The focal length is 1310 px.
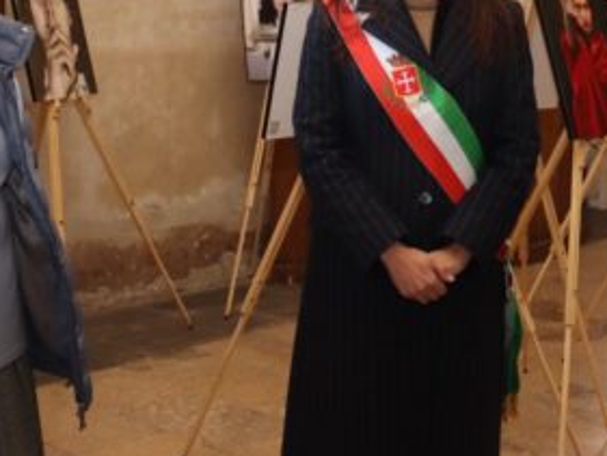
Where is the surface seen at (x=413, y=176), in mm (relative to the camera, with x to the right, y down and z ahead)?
(220, -104, 2618)

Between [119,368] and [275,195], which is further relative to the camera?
[275,195]

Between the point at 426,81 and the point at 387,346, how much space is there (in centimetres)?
54

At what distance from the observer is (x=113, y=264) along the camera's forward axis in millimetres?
6113

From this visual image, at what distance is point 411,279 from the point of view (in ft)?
8.42

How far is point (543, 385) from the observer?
16.5 ft

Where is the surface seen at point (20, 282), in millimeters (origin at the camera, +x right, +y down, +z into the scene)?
(-528, 104, 2581)

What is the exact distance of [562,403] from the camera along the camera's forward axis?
3.87m

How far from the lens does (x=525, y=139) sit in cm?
270

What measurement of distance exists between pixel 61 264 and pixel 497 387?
92 cm

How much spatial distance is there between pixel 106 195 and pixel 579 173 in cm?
277

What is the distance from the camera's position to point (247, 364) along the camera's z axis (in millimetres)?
5239

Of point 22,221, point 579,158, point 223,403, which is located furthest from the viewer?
point 223,403

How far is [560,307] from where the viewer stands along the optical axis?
6.00 metres

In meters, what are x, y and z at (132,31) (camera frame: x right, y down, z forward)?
(-0.74, -0.87, 6.02)

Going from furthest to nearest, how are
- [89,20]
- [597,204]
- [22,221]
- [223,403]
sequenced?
[597,204] → [89,20] → [223,403] → [22,221]

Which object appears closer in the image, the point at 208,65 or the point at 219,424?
the point at 219,424

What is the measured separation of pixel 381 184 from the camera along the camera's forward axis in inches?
104

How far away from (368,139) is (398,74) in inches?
5.9

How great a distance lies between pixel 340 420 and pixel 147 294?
369 cm

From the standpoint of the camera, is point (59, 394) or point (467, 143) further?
point (59, 394)

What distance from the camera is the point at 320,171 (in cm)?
263

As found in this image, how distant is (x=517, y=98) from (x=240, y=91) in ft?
12.8
